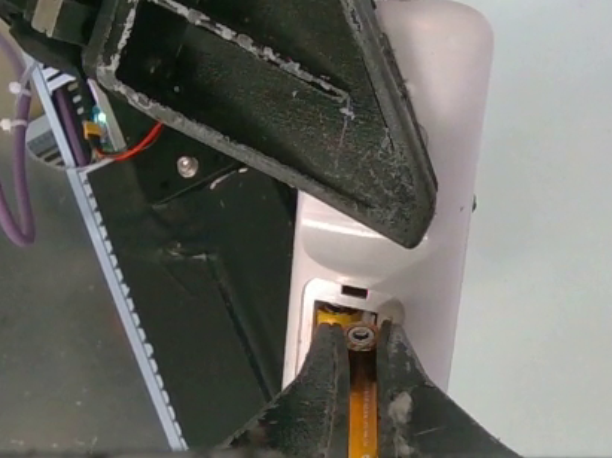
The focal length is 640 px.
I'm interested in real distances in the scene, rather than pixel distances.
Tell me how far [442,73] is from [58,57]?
26.3 cm

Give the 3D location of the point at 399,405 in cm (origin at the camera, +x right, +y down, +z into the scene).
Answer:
(1.4, 2.6, 9.1)

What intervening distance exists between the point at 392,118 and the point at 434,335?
53 millimetres

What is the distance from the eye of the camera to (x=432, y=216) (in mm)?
136

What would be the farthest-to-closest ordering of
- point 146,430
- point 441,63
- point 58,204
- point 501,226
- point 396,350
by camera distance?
point 58,204 > point 146,430 > point 501,226 > point 441,63 > point 396,350

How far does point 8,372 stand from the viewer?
0.44 metres

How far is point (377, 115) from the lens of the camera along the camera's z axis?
0.449 ft

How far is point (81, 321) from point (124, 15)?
33.2cm

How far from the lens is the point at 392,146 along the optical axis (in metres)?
0.14

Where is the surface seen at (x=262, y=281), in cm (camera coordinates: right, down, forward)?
(-2.6, 3.4, 41.4)

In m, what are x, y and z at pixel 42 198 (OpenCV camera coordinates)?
(-0.182, -0.021, 0.467)

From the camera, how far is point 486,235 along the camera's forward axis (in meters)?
0.39

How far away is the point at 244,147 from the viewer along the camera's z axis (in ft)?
0.48

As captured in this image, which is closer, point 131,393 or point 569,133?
point 569,133

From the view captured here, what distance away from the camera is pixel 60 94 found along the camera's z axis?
1.573 feet

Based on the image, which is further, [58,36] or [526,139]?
[526,139]

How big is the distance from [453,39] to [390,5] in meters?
0.02

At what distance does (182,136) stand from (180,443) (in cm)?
20.0

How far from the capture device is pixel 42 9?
0.15 m

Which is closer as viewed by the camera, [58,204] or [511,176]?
[511,176]

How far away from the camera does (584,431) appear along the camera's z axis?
0.35 m

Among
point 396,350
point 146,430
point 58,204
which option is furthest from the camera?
point 58,204

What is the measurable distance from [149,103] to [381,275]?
66 millimetres
